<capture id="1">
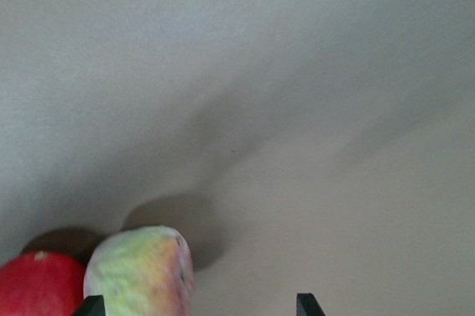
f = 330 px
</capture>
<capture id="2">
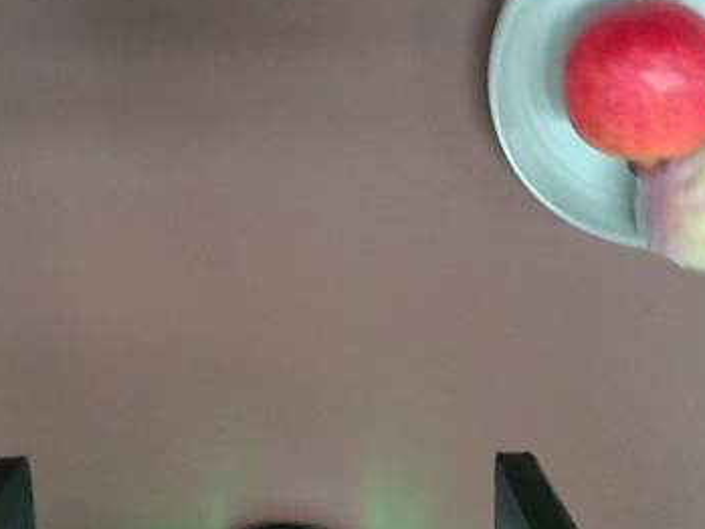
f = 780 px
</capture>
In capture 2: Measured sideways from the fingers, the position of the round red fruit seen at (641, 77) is 16 centimetres right.
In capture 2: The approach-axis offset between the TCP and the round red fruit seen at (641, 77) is 20 centimetres.
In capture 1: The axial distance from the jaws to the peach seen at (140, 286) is 3 centimetres.
